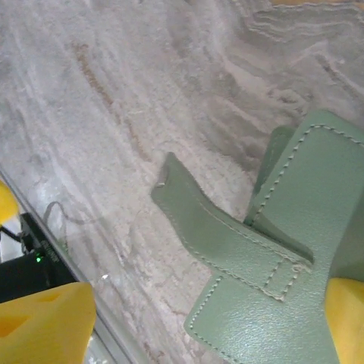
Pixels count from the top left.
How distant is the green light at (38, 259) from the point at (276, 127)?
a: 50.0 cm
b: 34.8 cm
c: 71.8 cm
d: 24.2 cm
b: 34.8 cm
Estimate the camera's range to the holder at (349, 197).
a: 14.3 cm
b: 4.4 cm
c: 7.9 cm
c: 7.9 cm
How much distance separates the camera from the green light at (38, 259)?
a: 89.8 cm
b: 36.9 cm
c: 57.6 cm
b: 36.9 cm
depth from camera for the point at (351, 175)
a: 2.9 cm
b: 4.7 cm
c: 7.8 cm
c: 7.8 cm
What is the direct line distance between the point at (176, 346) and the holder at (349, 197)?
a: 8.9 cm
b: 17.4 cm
b: 17.4 cm
